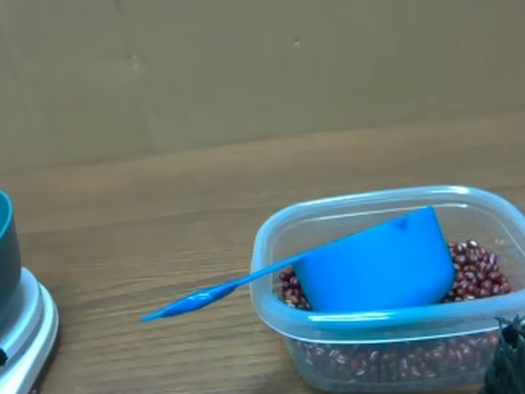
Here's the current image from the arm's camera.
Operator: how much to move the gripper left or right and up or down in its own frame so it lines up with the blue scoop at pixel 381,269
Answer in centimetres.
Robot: Right by 7 cm / down by 9 cm.
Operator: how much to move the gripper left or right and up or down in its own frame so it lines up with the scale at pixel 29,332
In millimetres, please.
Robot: Left by 142 mm / down by 170 mm.
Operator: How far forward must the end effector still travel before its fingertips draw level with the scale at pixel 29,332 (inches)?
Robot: 7 in.
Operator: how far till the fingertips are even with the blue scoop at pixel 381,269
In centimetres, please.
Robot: 14 cm.
